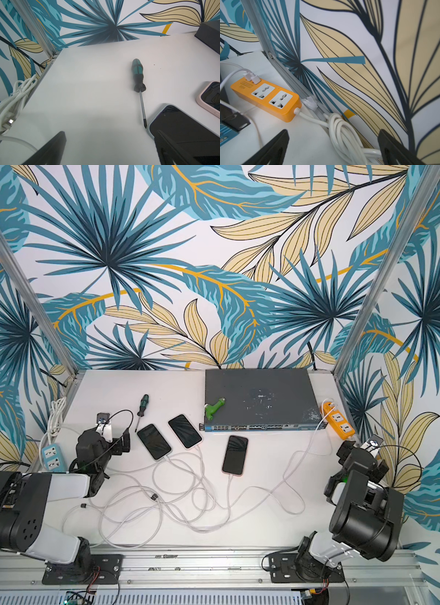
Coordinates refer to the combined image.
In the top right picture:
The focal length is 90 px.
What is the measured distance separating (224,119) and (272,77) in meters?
0.161

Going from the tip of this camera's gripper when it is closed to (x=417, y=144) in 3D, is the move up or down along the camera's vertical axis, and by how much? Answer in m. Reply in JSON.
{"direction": "down", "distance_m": 0.026}

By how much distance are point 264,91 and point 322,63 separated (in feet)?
0.466

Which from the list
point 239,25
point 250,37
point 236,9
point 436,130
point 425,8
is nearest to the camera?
point 425,8

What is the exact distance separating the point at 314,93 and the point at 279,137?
21.7cm

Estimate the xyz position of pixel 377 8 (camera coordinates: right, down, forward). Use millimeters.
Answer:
(47, -67, 87)

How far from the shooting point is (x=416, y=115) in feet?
0.341

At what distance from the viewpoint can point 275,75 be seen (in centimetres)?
31.2

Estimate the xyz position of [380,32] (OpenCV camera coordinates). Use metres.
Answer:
(0.053, -0.049, 0.094)

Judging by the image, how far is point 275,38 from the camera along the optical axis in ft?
1.130

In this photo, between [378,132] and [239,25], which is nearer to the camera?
[378,132]

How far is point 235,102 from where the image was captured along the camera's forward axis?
0.772 ft

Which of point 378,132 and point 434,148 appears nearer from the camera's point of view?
point 434,148

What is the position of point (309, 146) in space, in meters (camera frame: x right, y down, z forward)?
(-0.037, 0.109, 0.174)

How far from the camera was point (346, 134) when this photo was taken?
168mm

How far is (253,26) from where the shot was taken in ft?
1.188

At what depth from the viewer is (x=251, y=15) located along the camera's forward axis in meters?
0.342

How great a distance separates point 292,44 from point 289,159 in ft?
0.808

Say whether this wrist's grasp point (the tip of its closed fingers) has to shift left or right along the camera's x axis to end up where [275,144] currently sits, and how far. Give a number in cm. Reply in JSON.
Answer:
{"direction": "left", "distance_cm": 4.8}

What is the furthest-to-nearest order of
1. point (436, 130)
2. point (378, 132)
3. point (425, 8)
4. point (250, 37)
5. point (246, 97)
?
point (250, 37) > point (246, 97) > point (378, 132) > point (436, 130) > point (425, 8)

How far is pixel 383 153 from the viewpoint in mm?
85

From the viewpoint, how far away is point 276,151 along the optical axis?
8.0 cm

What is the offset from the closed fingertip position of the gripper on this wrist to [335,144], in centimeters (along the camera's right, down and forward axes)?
(0.7, 5.2, 6.8)

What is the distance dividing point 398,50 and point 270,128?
245 mm

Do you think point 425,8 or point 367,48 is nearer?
point 425,8

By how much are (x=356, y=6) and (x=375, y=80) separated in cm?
8.5

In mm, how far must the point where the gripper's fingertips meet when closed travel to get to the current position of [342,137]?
84
